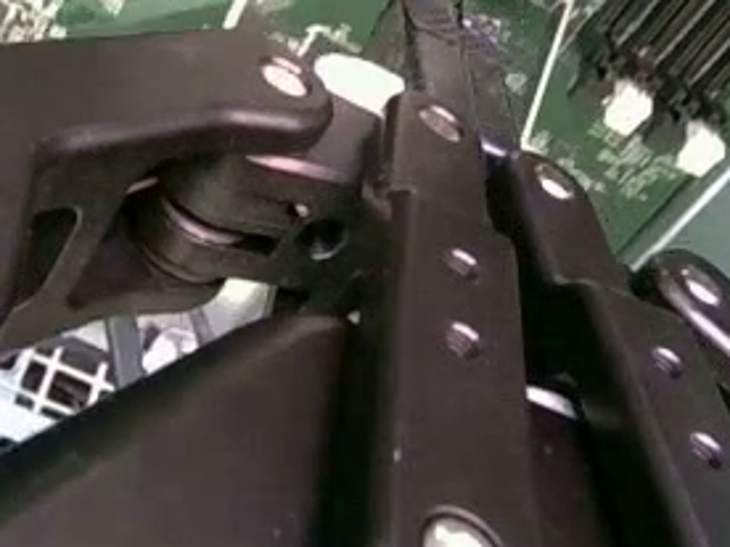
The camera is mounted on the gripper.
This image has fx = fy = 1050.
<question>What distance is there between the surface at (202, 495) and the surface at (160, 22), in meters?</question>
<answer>approximately 0.178 m</answer>
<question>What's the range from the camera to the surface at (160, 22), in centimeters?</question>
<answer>approximately 22.8 cm</answer>
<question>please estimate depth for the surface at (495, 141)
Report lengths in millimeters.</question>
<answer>approximately 131 mm</answer>
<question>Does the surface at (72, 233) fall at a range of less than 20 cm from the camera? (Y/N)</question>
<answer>Y</answer>
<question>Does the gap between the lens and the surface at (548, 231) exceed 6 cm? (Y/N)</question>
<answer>Y</answer>
